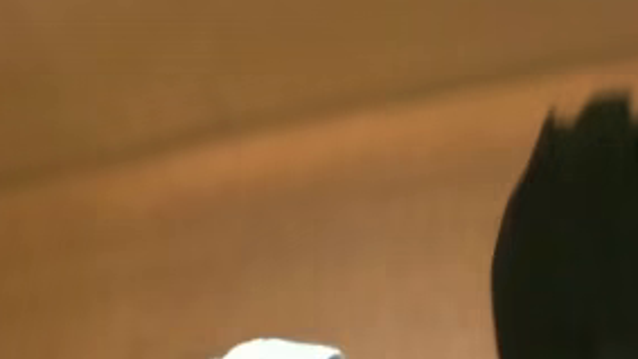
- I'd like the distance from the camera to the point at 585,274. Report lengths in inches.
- 26.5 inches
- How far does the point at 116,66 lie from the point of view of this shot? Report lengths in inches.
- 30.3 inches
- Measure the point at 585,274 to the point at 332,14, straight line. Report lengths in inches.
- 13.7 inches
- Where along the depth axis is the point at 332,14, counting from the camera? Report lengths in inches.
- 30.0 inches
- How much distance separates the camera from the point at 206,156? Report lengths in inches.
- 33.6 inches
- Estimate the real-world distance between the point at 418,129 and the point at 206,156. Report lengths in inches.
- 9.6 inches
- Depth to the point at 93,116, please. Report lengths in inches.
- 32.3 inches
